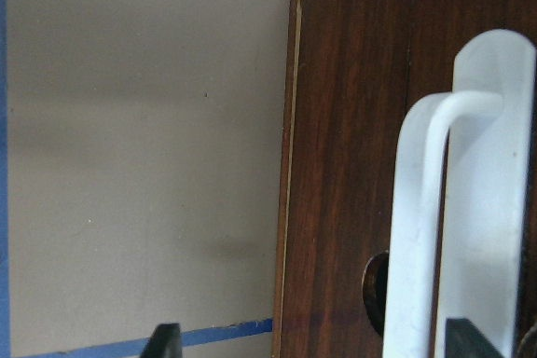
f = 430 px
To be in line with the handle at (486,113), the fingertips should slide 5.4 cm to the right.
